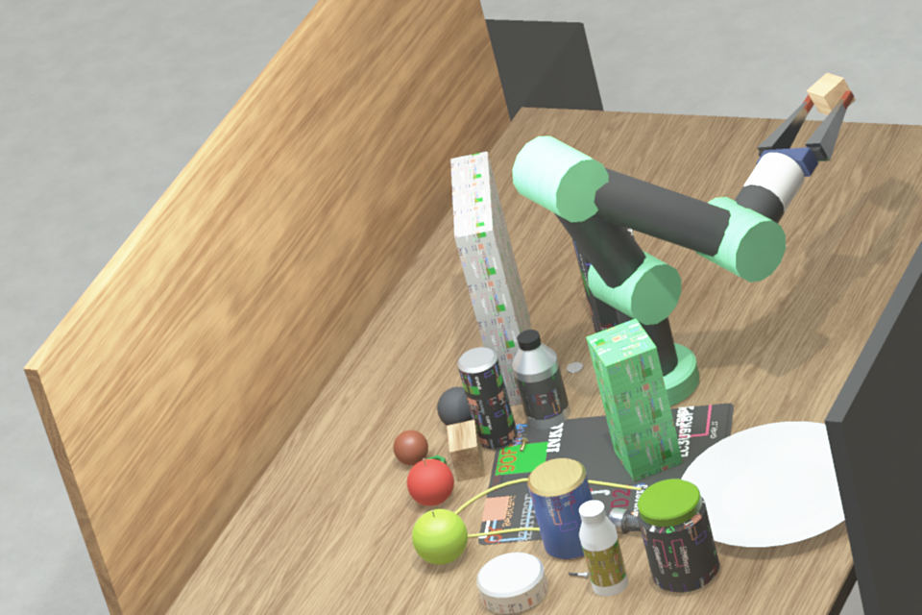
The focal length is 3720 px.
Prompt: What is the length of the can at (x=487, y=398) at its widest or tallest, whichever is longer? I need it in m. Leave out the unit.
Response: 0.14

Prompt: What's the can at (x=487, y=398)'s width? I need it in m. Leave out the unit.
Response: 0.05

